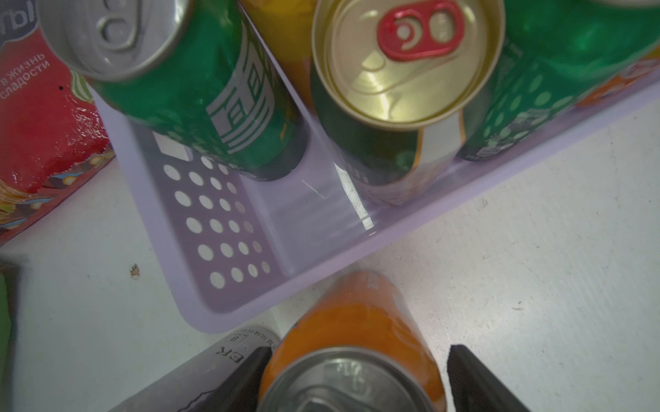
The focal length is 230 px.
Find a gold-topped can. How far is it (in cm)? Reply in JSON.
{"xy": [406, 59], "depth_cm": 6.9}
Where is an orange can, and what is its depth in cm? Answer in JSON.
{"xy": [372, 333], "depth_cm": 7.1}
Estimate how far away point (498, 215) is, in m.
0.174
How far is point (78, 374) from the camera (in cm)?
20.1
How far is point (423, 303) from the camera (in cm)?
17.5
